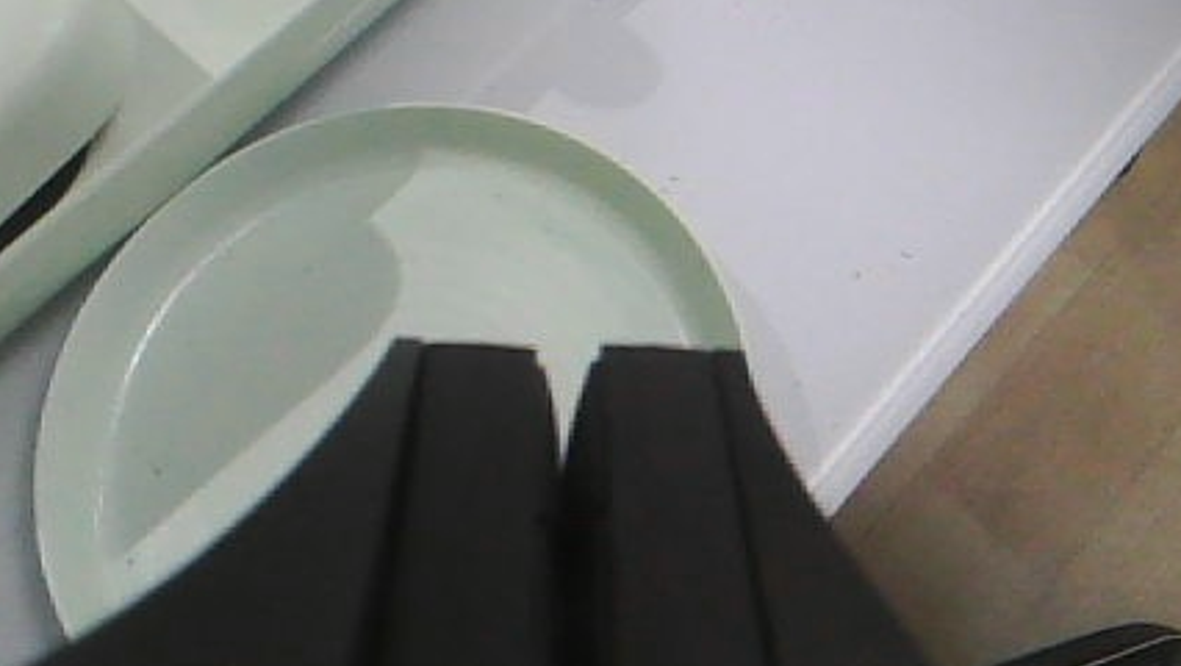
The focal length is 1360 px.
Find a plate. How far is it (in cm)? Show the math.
Pixel: (436, 223)
Edges: (39, 440), (648, 186)
Size in the image = √((648 − 39)² + (440 − 186)²) = 660 px
Actual size ≈ 17.2 cm
Distance = focal length × actual size ÷ size in the image = 1360 × 17.2 ÷ 660 = 35.4 cm
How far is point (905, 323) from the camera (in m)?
0.38
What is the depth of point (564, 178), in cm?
39.0
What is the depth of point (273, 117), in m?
0.41
